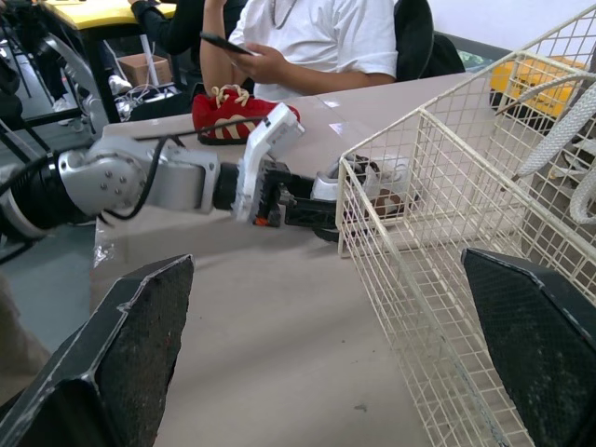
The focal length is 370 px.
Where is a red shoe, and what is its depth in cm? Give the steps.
Location: (230, 102)
Edge pixels: (234, 86), (234, 143)
Span in the image = 143 - 86 = 57 px
True span ≈ 8.8 cm
Depth = focal length · true span / span in the image = 370 · 8.8 / 57 = 57.1 cm
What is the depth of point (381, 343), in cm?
27.7
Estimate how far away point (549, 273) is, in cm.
7.4
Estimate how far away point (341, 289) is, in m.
0.320
